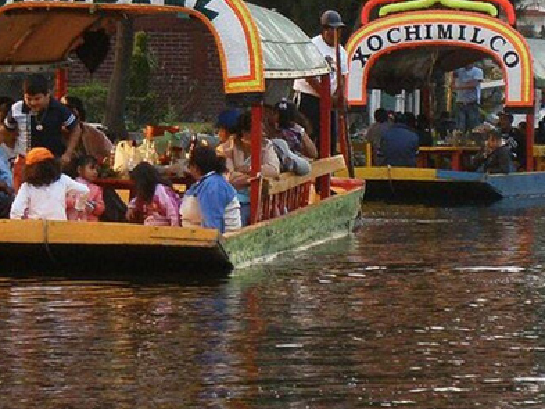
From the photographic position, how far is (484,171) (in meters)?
34.2

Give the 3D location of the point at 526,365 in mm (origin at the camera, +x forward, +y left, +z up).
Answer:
(14580, -1643, -1042)

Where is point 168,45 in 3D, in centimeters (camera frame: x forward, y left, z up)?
(5127, 237, 364)

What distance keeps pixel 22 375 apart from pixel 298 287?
5802mm

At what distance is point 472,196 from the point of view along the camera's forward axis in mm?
33487

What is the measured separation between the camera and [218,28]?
20.2m

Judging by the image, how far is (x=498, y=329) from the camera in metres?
16.6

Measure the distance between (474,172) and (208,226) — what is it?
14746 millimetres

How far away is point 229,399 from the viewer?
13.0 metres

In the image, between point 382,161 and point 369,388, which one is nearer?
point 369,388

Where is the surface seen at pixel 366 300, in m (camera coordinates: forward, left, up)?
(18.57, -0.78, -0.79)

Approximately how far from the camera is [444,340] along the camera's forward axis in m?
15.8

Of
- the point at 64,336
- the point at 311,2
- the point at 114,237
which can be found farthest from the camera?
the point at 311,2

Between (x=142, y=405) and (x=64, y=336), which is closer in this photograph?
(x=142, y=405)

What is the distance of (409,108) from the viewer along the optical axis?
5542 centimetres

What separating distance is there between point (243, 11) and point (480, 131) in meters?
16.1

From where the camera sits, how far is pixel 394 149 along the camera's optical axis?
33.3m

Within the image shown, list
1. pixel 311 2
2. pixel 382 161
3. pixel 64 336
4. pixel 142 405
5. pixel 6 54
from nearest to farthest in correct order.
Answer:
pixel 142 405, pixel 64 336, pixel 6 54, pixel 382 161, pixel 311 2

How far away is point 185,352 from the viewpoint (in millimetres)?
14989

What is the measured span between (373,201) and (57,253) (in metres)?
14.4

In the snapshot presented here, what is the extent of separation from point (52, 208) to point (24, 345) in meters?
3.94

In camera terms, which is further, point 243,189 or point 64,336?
point 243,189

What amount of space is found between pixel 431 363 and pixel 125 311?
11.4ft
